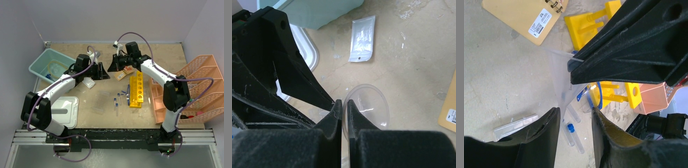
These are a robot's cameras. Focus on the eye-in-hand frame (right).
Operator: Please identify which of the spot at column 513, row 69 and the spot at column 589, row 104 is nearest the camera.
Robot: The spot at column 513, row 69
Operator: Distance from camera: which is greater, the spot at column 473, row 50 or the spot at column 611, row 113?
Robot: The spot at column 611, row 113
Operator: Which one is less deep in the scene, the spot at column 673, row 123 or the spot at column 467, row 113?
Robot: The spot at column 467, row 113
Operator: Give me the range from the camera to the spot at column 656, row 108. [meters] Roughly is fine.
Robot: 0.47 meters
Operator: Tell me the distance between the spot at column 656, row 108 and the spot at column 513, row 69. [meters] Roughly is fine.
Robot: 0.44 meters
